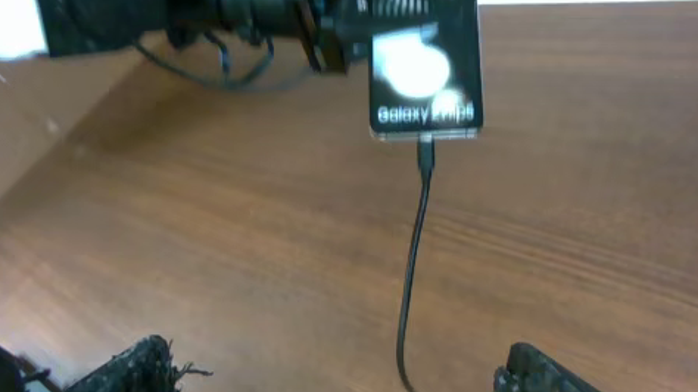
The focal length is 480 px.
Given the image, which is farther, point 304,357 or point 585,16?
point 585,16

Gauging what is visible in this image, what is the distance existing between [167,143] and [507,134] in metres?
0.543

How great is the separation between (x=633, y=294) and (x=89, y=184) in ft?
2.588

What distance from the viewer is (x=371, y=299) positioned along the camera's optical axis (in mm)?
481

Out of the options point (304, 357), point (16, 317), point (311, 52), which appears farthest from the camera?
point (16, 317)

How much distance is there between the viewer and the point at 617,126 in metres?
0.514

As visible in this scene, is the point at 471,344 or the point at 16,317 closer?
the point at 471,344

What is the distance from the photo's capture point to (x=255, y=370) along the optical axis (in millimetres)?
473

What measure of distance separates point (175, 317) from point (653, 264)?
1.601ft

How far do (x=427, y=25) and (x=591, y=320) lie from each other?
0.277 metres

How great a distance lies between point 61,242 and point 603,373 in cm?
72.7

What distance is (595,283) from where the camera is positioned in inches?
16.47

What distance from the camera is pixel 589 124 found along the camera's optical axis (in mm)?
528

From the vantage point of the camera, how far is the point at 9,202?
847 millimetres

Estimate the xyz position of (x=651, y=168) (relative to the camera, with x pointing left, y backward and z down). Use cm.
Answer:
(-29.6, -47.0, -2.7)

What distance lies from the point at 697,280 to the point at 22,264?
0.848 metres

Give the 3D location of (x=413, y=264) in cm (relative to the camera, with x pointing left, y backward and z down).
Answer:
(-6.3, -47.9, 6.8)

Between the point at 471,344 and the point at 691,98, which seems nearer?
the point at 471,344

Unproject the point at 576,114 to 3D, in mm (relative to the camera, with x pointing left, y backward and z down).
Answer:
(-258, -544, -93)

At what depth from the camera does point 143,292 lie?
59.3 centimetres

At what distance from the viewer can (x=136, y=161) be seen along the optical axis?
788 mm

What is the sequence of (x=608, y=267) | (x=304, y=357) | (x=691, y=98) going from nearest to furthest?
(x=608, y=267) < (x=304, y=357) < (x=691, y=98)

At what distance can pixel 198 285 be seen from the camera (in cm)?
57.0
